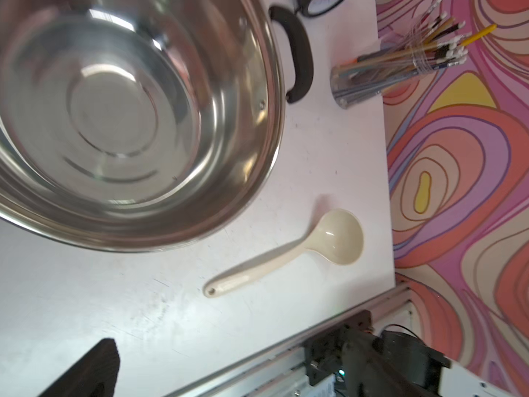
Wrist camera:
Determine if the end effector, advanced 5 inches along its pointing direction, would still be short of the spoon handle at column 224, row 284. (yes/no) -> Yes.
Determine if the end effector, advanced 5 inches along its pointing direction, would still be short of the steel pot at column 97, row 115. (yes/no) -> Yes.
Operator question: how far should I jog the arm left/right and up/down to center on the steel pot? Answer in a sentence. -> For the TCP to aim directly at the steel pot, the required in-plane correction is 5.5 inches left and 2.3 inches up.
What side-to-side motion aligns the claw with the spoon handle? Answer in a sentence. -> Seen from the wrist camera, the spoon handle is offset from the fingertips by 0.4 inches left.
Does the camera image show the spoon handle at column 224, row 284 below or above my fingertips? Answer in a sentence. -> In the camera image, the spoon handle at column 224, row 284 is above the fingertips.
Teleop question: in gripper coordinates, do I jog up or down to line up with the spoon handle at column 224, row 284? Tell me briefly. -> Move the gripper down.
